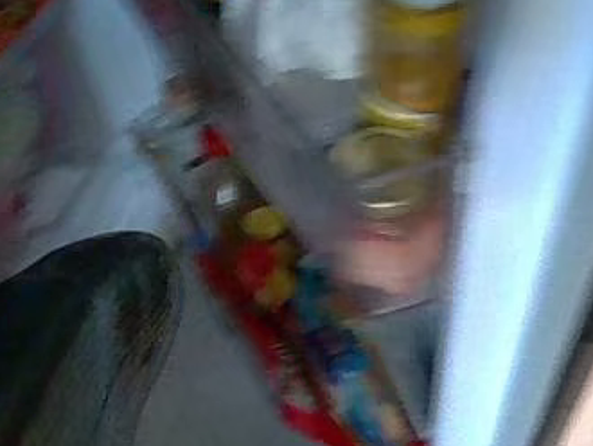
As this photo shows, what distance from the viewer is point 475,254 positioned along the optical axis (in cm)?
36.5

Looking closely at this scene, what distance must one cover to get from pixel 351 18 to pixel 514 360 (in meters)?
0.245

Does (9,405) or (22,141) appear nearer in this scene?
(9,405)

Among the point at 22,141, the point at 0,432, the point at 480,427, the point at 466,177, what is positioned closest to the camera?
the point at 0,432

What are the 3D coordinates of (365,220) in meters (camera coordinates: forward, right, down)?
(0.355, 0.034, -0.002)

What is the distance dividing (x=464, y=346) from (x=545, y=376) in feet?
0.209

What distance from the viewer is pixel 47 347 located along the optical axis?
68 mm

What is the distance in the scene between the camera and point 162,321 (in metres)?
0.099

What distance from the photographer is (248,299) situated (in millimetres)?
626

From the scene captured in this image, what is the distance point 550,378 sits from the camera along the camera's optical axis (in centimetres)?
44.4

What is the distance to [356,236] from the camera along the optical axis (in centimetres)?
36.7

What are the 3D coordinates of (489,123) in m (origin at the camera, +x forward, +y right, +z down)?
(0.300, 0.081, -0.042)

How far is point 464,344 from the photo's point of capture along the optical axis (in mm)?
429

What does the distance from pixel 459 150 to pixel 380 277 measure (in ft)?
0.285

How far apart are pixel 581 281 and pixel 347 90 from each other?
0.156 meters

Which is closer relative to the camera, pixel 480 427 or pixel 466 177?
pixel 466 177

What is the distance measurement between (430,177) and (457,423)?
0.250 metres

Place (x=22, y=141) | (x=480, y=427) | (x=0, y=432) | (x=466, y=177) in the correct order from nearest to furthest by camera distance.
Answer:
(x=0, y=432) < (x=466, y=177) < (x=480, y=427) < (x=22, y=141)

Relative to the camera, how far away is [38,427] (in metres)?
0.064

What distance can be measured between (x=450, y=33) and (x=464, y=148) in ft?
0.179

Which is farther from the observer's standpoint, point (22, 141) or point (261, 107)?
point (22, 141)

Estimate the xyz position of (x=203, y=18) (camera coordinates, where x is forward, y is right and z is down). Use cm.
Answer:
(43.5, -5.3, -11.9)

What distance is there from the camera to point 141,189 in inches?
39.13
